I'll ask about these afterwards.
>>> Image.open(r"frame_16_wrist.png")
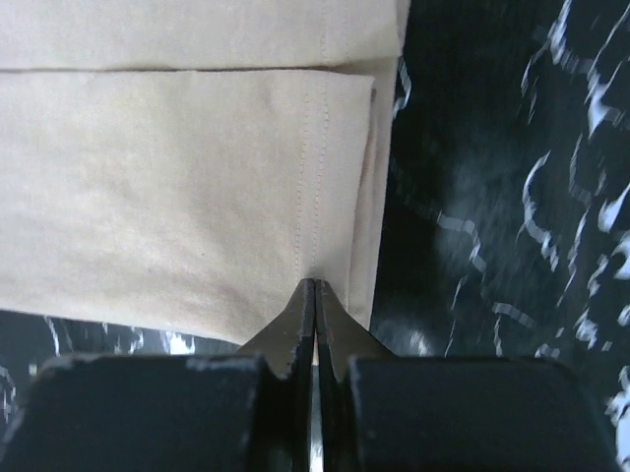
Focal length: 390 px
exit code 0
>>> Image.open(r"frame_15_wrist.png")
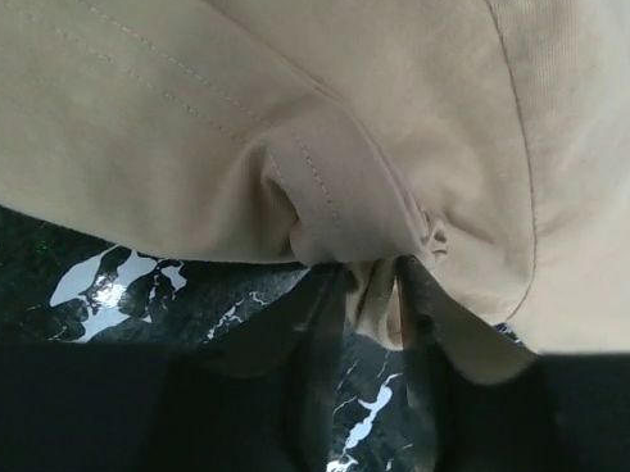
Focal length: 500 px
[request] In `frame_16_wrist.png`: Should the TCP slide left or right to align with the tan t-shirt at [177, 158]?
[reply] Left.
